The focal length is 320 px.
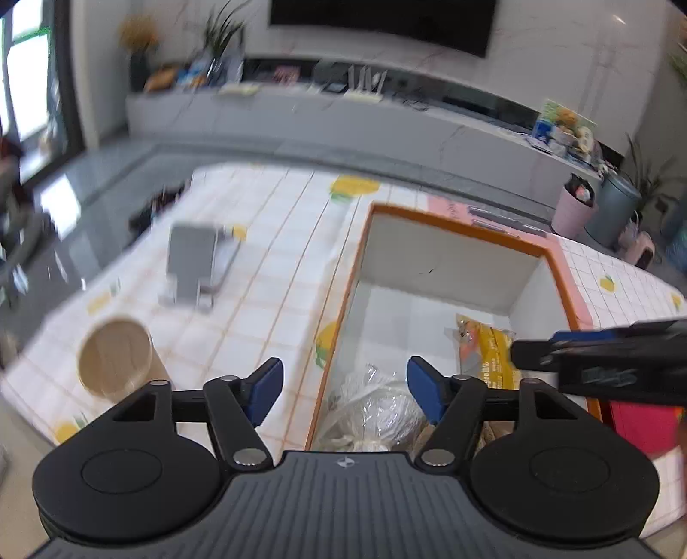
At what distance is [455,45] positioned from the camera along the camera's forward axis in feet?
4.086

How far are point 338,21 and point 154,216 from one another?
1356mm

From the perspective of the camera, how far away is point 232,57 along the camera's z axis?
1.496m

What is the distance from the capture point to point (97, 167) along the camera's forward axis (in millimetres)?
1420

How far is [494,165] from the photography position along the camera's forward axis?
1521 millimetres

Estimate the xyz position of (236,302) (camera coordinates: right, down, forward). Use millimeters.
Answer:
(-128, 17, 358)

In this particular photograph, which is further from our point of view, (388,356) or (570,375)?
(388,356)

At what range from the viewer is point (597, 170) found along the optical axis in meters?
1.430

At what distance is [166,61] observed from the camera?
1.542 m

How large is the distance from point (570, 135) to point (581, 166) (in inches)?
7.56

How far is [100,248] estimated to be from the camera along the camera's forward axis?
3.165ft

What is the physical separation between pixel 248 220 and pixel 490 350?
0.377 meters

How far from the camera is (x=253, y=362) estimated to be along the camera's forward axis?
30.9cm

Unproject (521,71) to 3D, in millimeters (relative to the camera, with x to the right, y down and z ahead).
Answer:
(979, -1213, 1300)

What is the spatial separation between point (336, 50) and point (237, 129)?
2.423 feet

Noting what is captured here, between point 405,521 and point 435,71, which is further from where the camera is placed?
point 435,71

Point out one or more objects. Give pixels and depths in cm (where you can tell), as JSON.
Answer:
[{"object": "yellow snack bag", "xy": [487, 348], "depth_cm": 29.9}, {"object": "paper cup", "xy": [116, 357], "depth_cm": 23.0}, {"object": "crinkled clear plastic bag", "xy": [377, 409]}, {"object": "grey stand", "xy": [193, 258], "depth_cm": 34.0}]

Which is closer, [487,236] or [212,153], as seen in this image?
[487,236]
